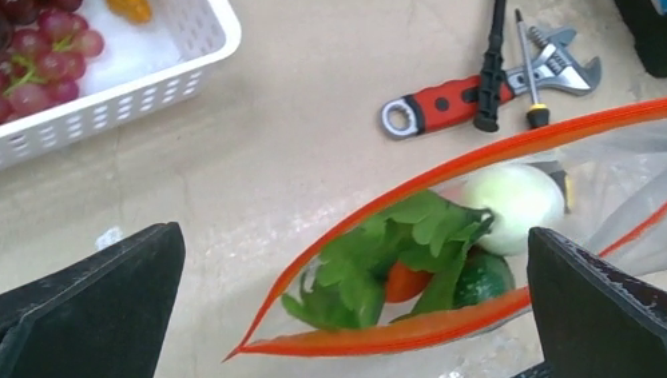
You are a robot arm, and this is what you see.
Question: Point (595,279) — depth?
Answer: The camera sees point (595,279) at a depth of 102 millimeters.

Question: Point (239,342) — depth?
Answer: The camera sees point (239,342) at a depth of 386 millimeters.

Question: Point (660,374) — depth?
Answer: The camera sees point (660,374) at a depth of 76 millimeters.

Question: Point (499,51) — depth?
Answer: The camera sees point (499,51) at a depth of 492 millimeters.

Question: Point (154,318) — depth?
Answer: The camera sees point (154,318) at a depth of 135 millimeters.

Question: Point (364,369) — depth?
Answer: The camera sees point (364,369) at a depth of 414 millimeters.

